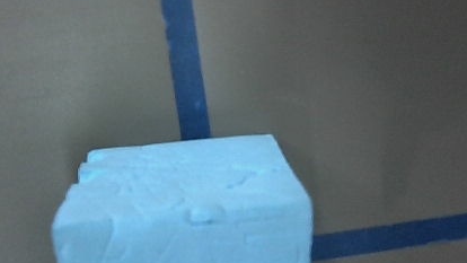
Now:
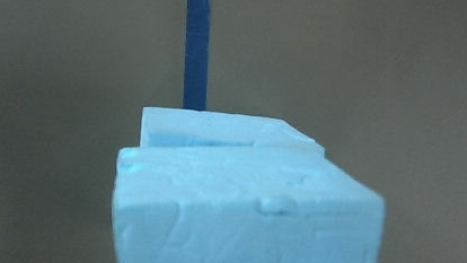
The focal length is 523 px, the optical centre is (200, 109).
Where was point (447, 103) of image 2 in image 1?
out of view
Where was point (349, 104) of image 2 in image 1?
out of view
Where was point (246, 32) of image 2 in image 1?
out of view
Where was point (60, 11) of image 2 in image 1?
out of view
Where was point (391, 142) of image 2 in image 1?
out of view
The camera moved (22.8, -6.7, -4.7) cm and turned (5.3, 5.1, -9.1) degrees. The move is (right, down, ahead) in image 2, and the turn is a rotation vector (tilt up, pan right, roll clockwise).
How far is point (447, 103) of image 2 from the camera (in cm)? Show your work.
In image 1: out of view, so can't triangulate
Depth ≈ 23.5 cm
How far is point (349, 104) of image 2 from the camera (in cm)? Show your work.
In image 1: out of view, so can't triangulate
Depth ≈ 23.2 cm
